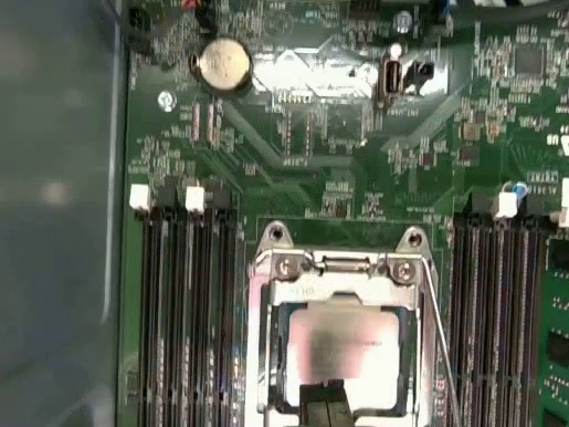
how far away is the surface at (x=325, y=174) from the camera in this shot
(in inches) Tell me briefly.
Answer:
The surface at (x=325, y=174) is at a depth of 7.0 inches.
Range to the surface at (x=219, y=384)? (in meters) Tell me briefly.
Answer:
The distance between the lens and the surface at (x=219, y=384) is 0.175 meters.
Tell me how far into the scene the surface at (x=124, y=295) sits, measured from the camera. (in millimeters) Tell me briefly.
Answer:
Seen from the camera, the surface at (x=124, y=295) lies at a depth of 177 millimeters.
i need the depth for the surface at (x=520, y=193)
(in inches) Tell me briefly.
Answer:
Measured from the camera, the surface at (x=520, y=193) is 6.5 inches away.
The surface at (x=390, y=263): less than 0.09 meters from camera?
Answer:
no
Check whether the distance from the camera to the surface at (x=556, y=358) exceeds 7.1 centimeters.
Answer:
yes
